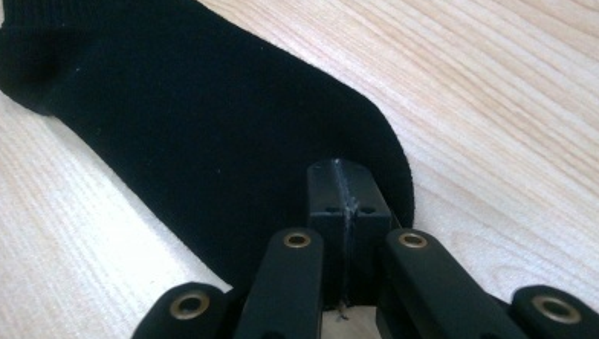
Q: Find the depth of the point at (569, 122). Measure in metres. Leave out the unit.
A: 0.125
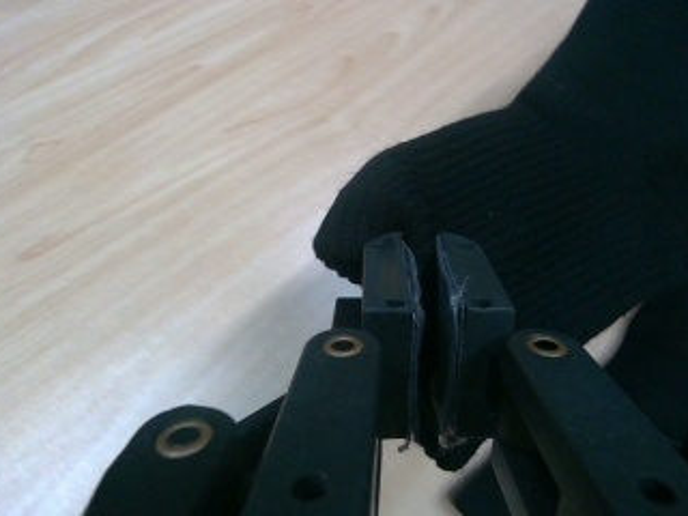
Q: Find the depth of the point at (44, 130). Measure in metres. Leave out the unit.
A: 0.266
